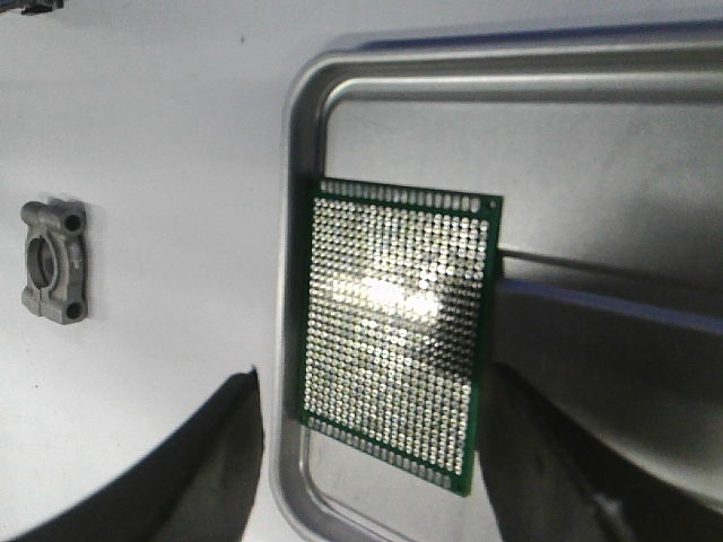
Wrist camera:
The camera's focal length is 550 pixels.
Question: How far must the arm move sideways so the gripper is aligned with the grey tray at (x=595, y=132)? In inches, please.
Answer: right: 1.9 inches

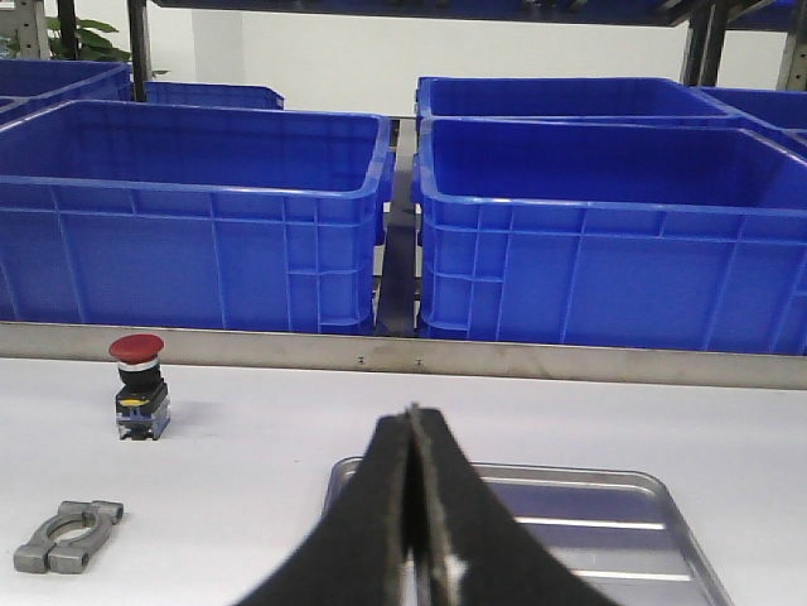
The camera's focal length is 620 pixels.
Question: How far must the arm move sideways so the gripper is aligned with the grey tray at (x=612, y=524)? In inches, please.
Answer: right: 5.3 inches

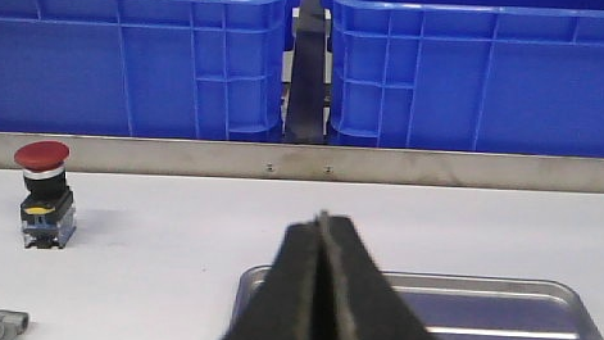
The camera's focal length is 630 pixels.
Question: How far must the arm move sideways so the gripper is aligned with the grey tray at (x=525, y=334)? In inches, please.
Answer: right: 5.3 inches

